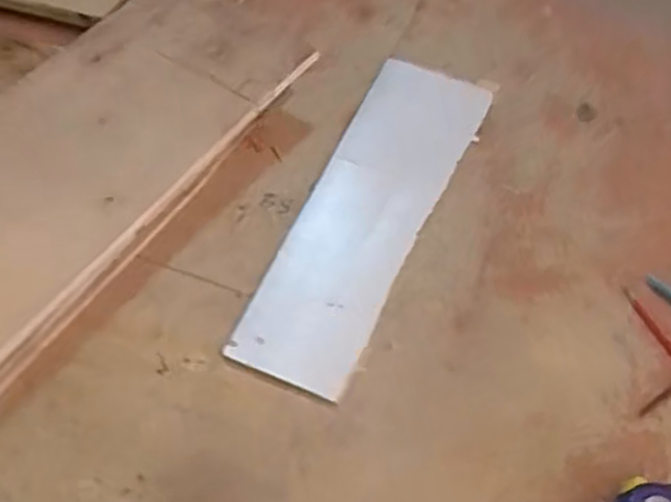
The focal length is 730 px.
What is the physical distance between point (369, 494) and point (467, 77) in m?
0.52

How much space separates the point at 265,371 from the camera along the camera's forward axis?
0.60 meters

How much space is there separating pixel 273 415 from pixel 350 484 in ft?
0.27

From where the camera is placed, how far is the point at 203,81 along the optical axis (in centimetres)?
73.8

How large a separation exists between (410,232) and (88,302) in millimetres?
302

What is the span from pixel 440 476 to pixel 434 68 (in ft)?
1.66

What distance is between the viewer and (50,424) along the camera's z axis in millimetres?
565

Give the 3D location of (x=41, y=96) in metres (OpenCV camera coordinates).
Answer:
(-0.278, -0.147, 0.692)

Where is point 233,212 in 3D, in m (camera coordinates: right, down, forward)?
(-0.099, -0.038, 0.711)

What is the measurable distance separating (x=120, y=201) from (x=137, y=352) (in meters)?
0.13

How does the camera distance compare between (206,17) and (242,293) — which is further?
(206,17)

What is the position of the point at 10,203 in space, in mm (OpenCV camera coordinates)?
(-273, -41, 620)

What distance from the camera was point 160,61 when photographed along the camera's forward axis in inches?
29.79

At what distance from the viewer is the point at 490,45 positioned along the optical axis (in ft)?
2.92

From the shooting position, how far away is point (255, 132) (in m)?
0.79

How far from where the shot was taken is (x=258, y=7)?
2.964ft

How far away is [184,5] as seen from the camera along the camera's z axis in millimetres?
804

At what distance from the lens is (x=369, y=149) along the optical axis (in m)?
0.77

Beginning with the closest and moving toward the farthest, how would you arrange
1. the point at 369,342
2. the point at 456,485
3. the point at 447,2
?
the point at 456,485 < the point at 369,342 < the point at 447,2

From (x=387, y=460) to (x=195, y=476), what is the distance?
0.482 feet

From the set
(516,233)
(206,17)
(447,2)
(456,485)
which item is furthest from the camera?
(447,2)

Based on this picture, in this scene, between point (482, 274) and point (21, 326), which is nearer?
point (21, 326)

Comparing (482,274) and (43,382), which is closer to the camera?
(43,382)
